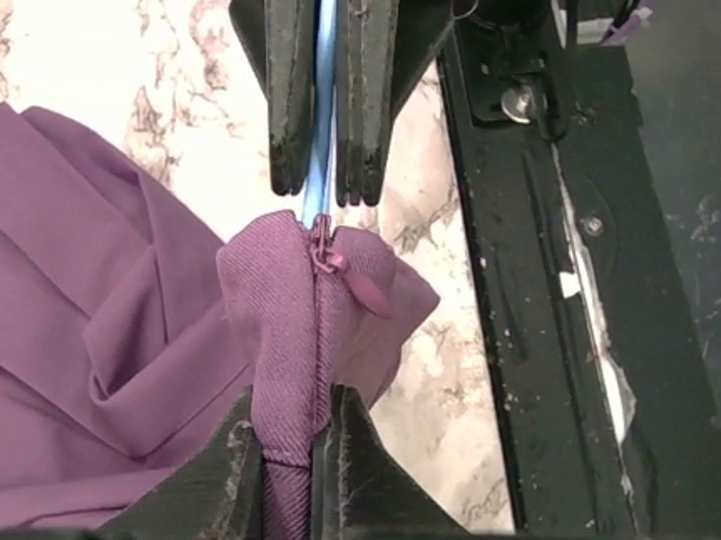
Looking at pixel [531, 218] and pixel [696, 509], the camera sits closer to pixel [696, 509].
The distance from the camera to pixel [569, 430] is 42.4 cm.
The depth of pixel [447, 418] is 42.7 cm.
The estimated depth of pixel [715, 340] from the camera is 44.4 cm.
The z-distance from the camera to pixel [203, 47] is 52.5 cm.
